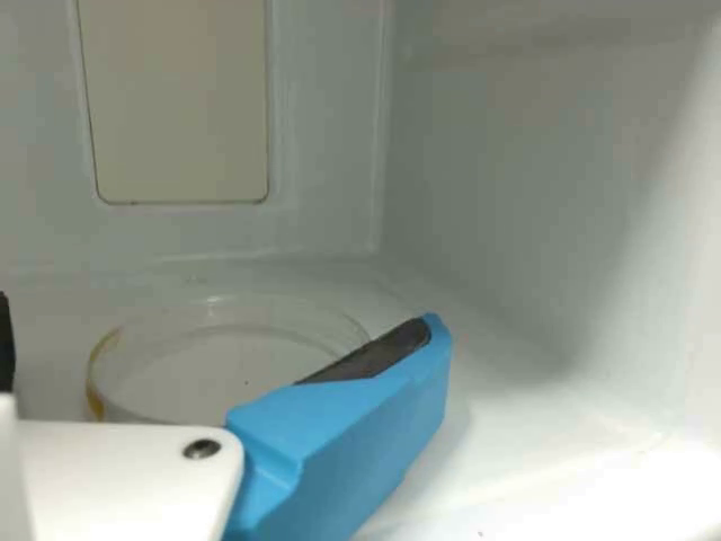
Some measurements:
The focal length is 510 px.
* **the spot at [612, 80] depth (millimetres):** 170
